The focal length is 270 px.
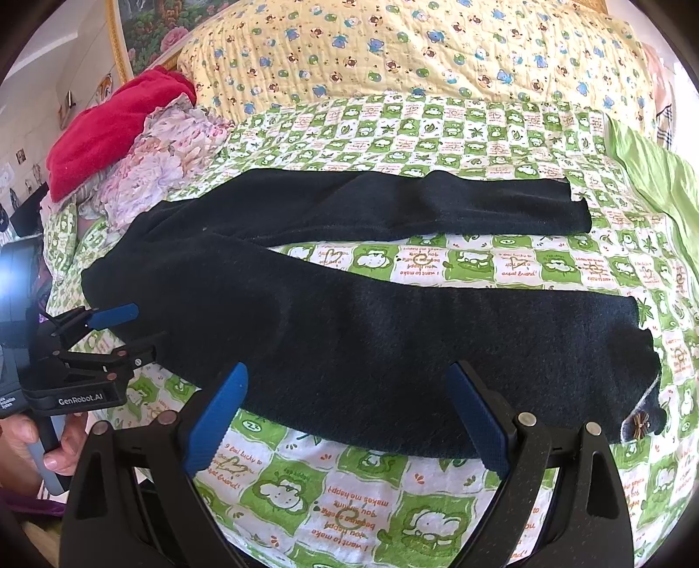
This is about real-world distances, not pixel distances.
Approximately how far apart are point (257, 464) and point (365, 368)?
95 millimetres

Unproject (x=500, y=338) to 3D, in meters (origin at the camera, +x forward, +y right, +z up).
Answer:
(0.141, 0.092, -0.031)

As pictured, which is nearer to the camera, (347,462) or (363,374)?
(347,462)

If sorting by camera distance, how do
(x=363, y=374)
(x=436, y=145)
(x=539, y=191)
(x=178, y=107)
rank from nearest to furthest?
(x=363, y=374) < (x=539, y=191) < (x=436, y=145) < (x=178, y=107)

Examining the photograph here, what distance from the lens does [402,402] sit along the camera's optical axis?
0.454ft

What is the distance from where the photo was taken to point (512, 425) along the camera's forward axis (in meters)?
0.06

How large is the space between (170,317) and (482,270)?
0.28 m

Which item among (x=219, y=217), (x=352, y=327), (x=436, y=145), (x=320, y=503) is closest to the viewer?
(x=320, y=503)

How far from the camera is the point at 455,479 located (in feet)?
0.33

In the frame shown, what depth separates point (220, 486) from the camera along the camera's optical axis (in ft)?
0.38

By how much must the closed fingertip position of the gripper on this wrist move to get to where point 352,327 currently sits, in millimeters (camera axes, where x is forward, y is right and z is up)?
(55, 3, 9)

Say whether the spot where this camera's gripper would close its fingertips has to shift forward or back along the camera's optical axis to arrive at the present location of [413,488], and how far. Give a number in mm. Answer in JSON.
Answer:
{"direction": "back", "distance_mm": 24}

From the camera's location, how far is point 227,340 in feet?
0.64

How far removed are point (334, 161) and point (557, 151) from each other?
39.2 cm

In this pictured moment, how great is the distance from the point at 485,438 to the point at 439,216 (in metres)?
0.21

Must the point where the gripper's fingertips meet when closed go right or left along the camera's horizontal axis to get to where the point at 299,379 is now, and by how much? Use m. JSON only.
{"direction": "left", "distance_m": 0.032}

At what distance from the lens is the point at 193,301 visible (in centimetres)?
22.7

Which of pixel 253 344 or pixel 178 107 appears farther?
pixel 178 107

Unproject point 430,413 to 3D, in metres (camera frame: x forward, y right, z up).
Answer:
(0.128, 0.045, -0.068)

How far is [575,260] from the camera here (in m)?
0.17

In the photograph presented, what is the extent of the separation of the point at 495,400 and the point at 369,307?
122 millimetres

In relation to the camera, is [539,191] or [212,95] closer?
[539,191]

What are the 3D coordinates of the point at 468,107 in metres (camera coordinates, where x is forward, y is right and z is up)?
(0.389, 0.232, 0.344)

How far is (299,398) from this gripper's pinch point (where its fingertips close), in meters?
0.05

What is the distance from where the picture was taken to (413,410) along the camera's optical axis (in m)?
0.13

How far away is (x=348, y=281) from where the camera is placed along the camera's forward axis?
0.689 feet

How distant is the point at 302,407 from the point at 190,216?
324 millimetres
